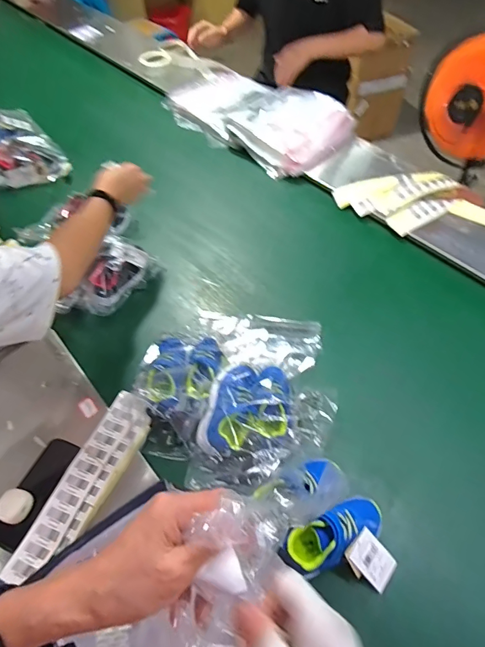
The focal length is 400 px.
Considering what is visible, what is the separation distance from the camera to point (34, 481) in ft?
2.150

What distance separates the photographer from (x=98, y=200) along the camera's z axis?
2.293 ft

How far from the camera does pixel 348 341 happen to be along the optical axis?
0.900 m

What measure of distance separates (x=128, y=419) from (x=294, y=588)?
0.455 m

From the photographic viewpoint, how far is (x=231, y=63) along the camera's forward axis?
2317 millimetres

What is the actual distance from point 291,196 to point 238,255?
0.248 meters

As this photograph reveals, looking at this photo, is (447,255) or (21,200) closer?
(447,255)

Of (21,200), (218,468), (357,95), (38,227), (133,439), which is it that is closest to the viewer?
(218,468)

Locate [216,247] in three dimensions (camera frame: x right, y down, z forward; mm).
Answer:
(-61, -177, 945)

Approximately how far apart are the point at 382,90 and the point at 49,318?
2.012m

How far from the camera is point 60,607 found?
0.259 meters

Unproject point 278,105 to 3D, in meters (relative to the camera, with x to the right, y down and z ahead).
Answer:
(0.103, -0.621, 1.153)

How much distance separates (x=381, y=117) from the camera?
2.056m

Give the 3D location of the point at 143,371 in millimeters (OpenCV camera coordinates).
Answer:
(-172, 84, 701)

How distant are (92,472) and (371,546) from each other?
42.8cm

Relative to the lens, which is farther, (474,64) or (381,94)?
(381,94)

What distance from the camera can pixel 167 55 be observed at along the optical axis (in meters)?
1.386

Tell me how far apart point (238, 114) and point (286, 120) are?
14.0 cm

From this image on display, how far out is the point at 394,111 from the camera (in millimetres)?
2032

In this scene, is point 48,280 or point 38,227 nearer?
point 48,280

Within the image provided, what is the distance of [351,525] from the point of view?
57.1 centimetres

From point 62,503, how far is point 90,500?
0.039 metres

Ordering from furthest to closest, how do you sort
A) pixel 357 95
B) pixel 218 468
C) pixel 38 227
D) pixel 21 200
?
pixel 357 95
pixel 21 200
pixel 38 227
pixel 218 468
